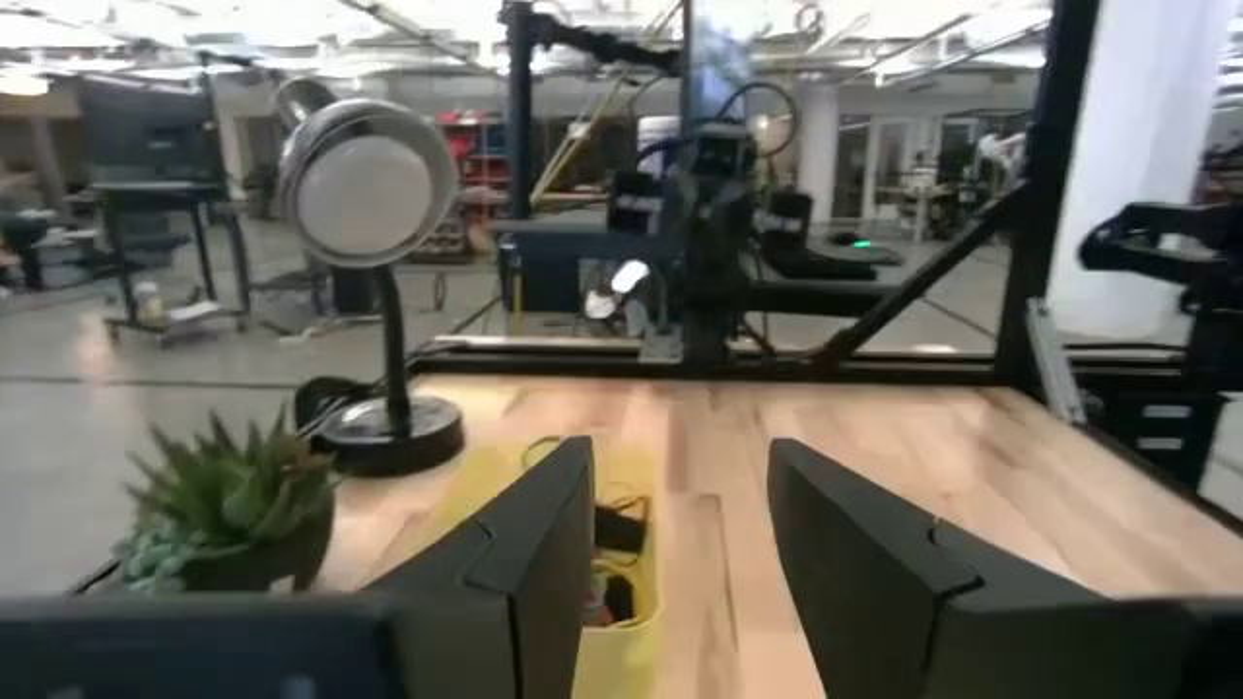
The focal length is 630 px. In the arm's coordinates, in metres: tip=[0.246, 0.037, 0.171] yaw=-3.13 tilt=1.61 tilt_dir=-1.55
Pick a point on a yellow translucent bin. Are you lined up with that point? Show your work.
Yellow translucent bin: pixel (618, 649)
Spot straight below the gripper: below the picture
Offset right in the picture ~ -0.014 m
Offset up in the picture ~ 0.126 m
Picture right, in the arm's axes = (cos(yaw), sin(yaw)) = (cos(-3.13), sin(-3.13)) = (-1.000, -0.012)
Picture up, in the arm's axes = (-sin(yaw), cos(yaw)) = (0.012, -1.000)
Move = offset right * picture right + offset up * picture up = -0.014 * (-1.000, -0.012) + 0.126 * (0.012, -1.000) = (0.016, -0.126) m
Goal = tip + move = (0.246, 0.037) + (0.016, -0.126) = (0.262, -0.089) m
Length of the move = sqrt(0.016**2 + (-0.126)**2) = 0.127 m
Lined up (within 0.02 m)? 0.127 >= 0.02, so no
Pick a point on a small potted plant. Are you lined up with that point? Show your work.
Small potted plant: pixel (230, 532)
Spot straight below the gripper: below the picture
Offset right in the picture ~ -0.221 m
Offset up in the picture ~ 0.185 m
Picture right, in the arm's axes = (cos(yaw), sin(yaw)) = (cos(-3.13), sin(-3.13)) = (-1.000, -0.012)
Picture up, in the arm's axes = (-sin(yaw), cos(yaw)) = (0.012, -1.000)
Move = offset right * picture right + offset up * picture up = -0.221 * (-1.000, -0.012) + 0.185 * (0.012, -1.000) = (0.223, -0.182) m
Goal = tip + move = (0.246, 0.037) + (0.223, -0.182) = (0.469, -0.145) m
Length of the move = sqrt(0.223**2 + (-0.182)**2) = 0.288 m
Lined up (within 0.02 m)? 0.288 >= 0.02, so no
